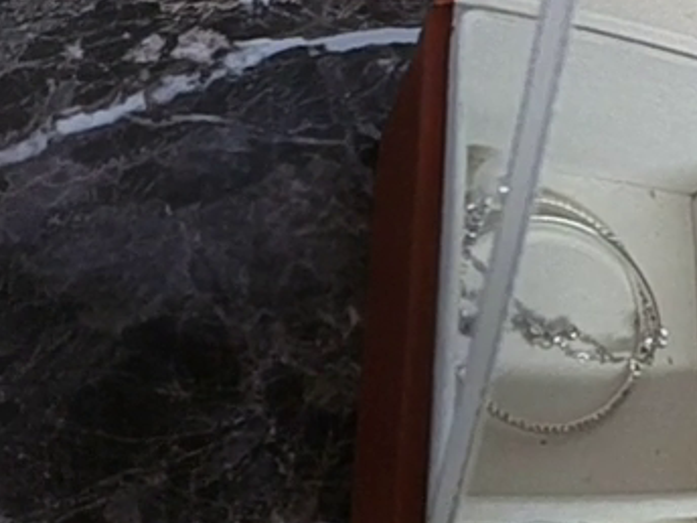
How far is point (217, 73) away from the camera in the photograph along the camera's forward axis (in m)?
0.173

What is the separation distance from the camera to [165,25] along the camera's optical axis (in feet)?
0.577

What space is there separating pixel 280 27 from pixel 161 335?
86mm

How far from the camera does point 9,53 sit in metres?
0.169

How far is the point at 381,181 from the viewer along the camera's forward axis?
157 mm

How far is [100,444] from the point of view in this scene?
14.7 cm

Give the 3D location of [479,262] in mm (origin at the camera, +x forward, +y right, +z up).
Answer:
(157, 30, 0)

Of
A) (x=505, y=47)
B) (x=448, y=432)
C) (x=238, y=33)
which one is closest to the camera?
(x=448, y=432)

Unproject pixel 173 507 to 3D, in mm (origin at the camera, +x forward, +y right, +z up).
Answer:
(145, -40, -54)

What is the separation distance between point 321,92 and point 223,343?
2.67 inches

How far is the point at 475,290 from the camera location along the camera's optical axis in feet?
0.512

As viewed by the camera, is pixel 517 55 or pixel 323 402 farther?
pixel 323 402

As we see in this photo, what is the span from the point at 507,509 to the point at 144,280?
0.094 meters

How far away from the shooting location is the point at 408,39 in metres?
0.182

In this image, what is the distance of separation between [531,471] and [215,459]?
0.072m

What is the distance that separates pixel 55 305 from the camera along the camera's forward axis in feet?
0.505

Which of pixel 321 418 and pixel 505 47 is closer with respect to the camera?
pixel 505 47

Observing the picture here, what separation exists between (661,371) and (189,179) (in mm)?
126

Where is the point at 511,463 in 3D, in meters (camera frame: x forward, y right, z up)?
(0.152, 0.037, -0.046)

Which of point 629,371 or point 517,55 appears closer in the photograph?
point 517,55

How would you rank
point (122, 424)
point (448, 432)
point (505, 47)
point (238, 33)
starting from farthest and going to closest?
point (238, 33) > point (122, 424) > point (505, 47) > point (448, 432)

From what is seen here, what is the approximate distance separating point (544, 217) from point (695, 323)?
4.9 cm

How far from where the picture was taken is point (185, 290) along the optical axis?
15.8 cm
